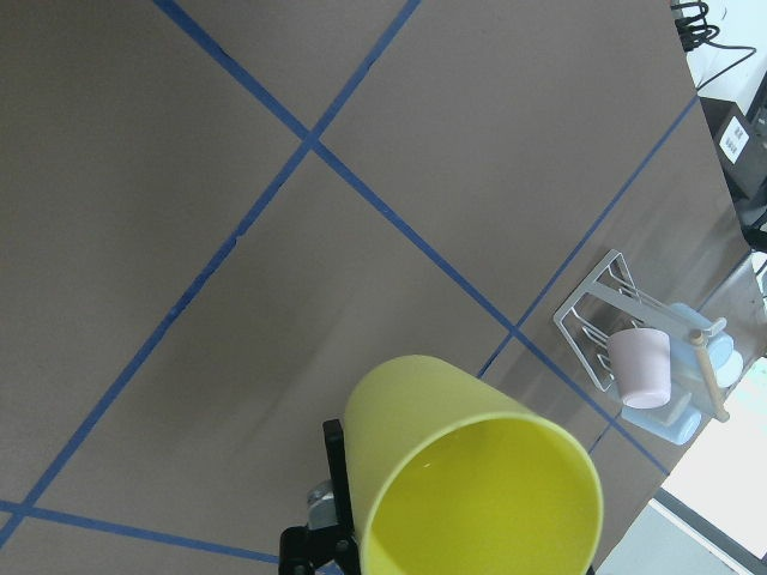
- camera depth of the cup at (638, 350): 68.7 centimetres
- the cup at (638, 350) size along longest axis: 9.7 centimetres
